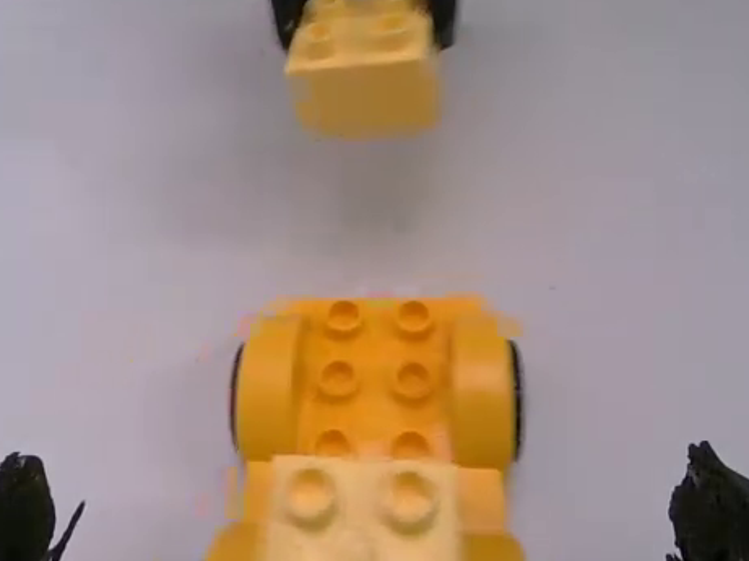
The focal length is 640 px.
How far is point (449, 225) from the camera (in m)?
0.193
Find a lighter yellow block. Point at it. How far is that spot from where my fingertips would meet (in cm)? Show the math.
Where the fingertips would meet: pixel (358, 495), depth ~ 9.5 cm
Lighter yellow block: pixel (361, 560), depth ~ 9.8 cm
Forward = object depth - fingertip depth = 9.8 - 9.5 = 0.3 cm
Right of the fingertips ~ 0.1 cm
Down from the fingertips ~ 1.1 cm
Straight-line distance = sqrt(forward**2 + right**2 + down**2) = sqrt(0.3**2 + 0.1**2 + 1.1**2) = 1.1 cm
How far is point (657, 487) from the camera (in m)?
0.139
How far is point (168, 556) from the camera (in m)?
0.138
